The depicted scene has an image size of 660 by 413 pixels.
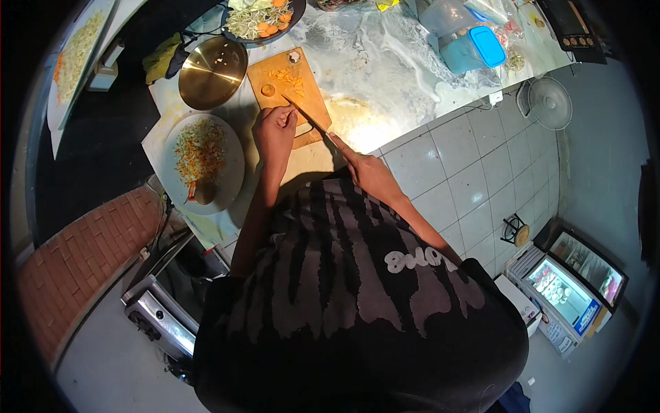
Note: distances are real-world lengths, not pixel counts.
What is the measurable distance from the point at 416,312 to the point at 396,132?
415 mm

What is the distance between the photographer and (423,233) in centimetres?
36.6

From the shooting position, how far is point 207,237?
523mm

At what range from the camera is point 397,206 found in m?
0.369

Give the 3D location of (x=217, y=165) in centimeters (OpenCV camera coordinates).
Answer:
(-27.6, -11.4, 44.5)

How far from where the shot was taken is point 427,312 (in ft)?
0.561

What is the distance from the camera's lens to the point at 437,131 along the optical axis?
1341 mm

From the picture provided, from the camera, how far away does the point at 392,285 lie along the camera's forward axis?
0.662ft

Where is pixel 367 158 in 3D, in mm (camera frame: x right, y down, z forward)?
(65, -103, 386)

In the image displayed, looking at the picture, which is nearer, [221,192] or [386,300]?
[386,300]

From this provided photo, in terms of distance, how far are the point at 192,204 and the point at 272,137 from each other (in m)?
0.306

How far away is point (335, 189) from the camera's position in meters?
0.377

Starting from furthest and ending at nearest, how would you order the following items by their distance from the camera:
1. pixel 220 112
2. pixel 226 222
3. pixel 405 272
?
pixel 226 222 > pixel 220 112 > pixel 405 272

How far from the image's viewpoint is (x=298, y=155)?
18.39 inches

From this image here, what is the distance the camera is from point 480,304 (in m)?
0.165

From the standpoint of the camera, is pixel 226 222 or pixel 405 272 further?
pixel 226 222

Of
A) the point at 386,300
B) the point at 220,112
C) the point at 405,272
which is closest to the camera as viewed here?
the point at 386,300

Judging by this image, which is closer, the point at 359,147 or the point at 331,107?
the point at 331,107

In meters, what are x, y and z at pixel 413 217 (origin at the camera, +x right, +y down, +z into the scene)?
(0.147, 0.008, 0.371)

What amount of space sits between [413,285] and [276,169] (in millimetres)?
319

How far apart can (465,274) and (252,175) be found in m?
0.468

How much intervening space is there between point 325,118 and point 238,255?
33.7 centimetres

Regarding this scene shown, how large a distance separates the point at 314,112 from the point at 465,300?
0.432 m
